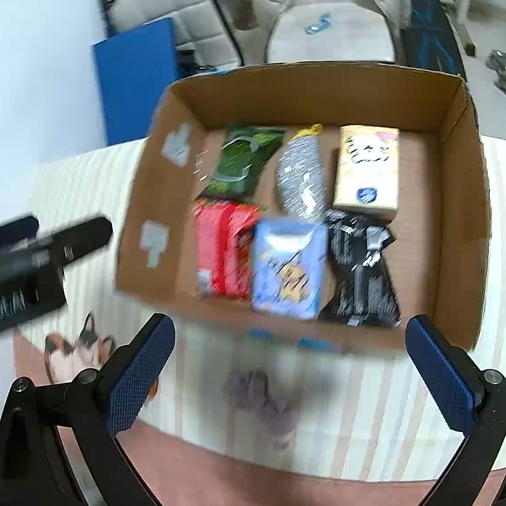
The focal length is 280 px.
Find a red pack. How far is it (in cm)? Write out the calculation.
Location: (221, 248)
Endpoints: (217, 295), (227, 200)
Size in pixels = sqrt((227 - 217)^2 + (295 - 200)^2) = 96 px
True size ≈ 10.1 cm
Depth = focal length * true size / size in pixels = 280 * 10.1 / 96 = 29.5 cm
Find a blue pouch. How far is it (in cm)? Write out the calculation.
Location: (289, 276)
Endpoints: (252, 261), (325, 273)
Size in pixels = sqrt((325 - 252)^2 + (273 - 261)^2) = 74 px
True size ≈ 7.2 cm
Depth = focal length * true size / size in pixels = 280 * 7.2 / 74 = 27.2 cm
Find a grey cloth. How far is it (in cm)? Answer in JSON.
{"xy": [262, 397], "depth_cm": 26.4}
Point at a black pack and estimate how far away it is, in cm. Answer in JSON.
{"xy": [361, 276], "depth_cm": 25.8}
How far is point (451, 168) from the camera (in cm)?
24.6
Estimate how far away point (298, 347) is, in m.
0.277
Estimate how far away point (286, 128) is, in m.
0.334
